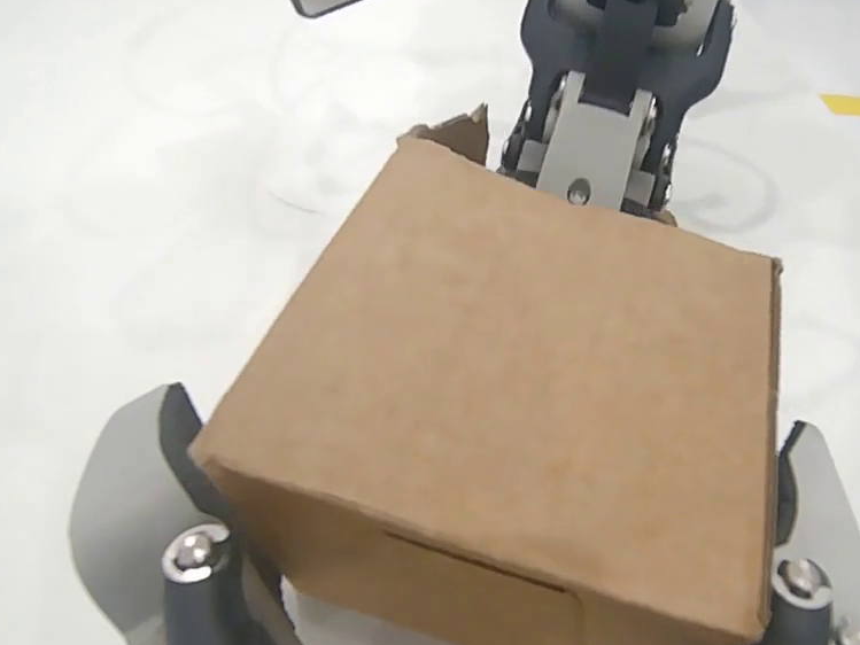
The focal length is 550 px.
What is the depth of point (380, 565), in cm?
8.7
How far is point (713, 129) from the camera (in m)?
0.290
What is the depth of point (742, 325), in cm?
10.0
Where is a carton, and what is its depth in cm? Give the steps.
Location: (518, 408)
Opposite edges: (267, 332), (772, 506)
Apparent size = sqrt((772 - 267)^2 + (506 - 332)^2) = 534 px
Real size: about 8.1 cm
Distance from the camera = focal length * real size / apparent size = 550 * 8.1 / 534 = 8.3 cm
